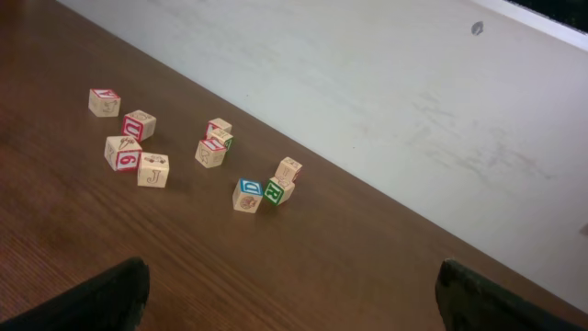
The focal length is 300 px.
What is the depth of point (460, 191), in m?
0.58
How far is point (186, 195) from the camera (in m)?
0.37
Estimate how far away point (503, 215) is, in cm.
56.1
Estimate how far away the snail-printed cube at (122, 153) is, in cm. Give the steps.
Physical size: about 4.2 cm
Edges: (105, 153), (141, 153)
Apparent size = 141 - 105 = 36 px
Distance = focal length * physical size / apparent size = 300 * 4.2 / 36 = 35.0 cm
